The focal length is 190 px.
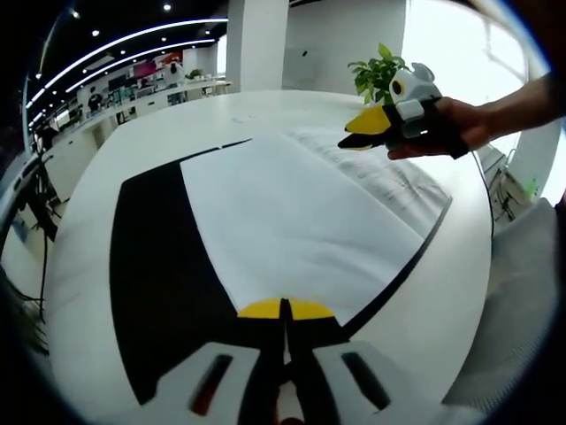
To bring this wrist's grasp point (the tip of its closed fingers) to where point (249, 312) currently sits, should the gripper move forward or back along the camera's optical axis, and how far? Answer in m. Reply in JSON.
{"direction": "back", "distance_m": 0.031}

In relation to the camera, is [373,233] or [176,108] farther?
[176,108]

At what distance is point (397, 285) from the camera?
131mm

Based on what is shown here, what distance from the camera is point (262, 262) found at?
0.468 ft

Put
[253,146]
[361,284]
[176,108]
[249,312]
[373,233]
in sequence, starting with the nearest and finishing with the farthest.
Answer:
[249,312], [361,284], [373,233], [253,146], [176,108]

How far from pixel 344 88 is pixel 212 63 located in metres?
5.309

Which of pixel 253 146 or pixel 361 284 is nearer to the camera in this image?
pixel 361 284

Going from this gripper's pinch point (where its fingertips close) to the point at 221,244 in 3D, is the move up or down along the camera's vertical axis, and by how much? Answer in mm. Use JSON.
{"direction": "up", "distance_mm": 31}

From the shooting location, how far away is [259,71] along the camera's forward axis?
7.156 feet

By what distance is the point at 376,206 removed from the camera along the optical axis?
0.194 m

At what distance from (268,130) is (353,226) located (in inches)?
11.24

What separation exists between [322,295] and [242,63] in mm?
2901

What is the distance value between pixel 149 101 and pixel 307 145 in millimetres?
2188

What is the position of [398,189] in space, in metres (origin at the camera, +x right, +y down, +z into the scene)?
(0.157, -0.031, 0.223)

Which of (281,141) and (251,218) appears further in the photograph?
(281,141)

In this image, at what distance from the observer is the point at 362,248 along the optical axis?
0.506 feet

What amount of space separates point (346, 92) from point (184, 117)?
103.61 inches

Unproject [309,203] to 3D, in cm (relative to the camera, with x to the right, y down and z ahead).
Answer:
(2.6, -1.0, 19.5)

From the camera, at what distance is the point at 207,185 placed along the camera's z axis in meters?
0.213

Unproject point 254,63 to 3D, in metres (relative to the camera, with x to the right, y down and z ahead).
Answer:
(-0.443, -2.161, 2.037)

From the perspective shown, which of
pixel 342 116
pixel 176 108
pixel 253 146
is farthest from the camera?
pixel 176 108

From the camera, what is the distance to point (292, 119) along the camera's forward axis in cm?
44.4

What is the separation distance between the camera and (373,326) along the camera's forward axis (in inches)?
4.23

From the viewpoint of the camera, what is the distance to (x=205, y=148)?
29.6 cm

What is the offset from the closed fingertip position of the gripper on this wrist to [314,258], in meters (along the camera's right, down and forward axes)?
(0.020, -0.021, 0.031)

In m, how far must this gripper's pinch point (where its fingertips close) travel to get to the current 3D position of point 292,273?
0.025

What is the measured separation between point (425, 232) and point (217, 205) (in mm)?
235
